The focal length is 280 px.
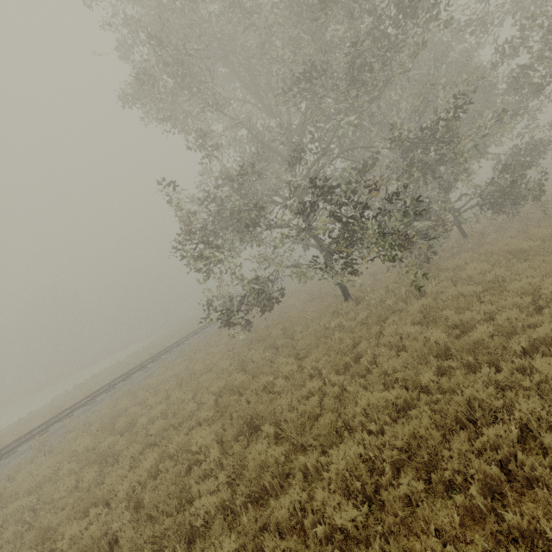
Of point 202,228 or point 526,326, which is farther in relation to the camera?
point 202,228

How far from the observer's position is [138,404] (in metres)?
12.9

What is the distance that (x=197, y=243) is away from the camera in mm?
10773

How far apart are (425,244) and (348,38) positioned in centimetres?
781

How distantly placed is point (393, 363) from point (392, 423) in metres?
1.78

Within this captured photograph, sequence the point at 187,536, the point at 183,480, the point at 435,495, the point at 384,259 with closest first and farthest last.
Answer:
the point at 435,495, the point at 187,536, the point at 183,480, the point at 384,259

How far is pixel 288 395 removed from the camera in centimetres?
757

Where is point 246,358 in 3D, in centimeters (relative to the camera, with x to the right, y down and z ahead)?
(-135, 374, 1252)

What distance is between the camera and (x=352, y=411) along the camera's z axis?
18.7 feet

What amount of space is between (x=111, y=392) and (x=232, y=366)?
959cm

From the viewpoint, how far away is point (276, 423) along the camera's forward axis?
676 cm

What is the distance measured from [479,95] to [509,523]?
1759cm

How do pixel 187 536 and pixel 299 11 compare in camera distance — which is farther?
pixel 299 11

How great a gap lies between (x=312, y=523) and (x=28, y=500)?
30.0 feet

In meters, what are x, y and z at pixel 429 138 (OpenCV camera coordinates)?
(5.66, -5.09, 10.21)

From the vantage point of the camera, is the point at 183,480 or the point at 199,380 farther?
the point at 199,380

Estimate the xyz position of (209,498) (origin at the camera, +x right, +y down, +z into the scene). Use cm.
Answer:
(-118, 393, 488)

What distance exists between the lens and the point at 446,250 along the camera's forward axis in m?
14.3

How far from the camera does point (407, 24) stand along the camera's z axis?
317 inches

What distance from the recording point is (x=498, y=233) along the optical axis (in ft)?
46.9

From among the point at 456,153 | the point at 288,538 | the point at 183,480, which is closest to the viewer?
the point at 288,538

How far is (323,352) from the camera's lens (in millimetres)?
9141
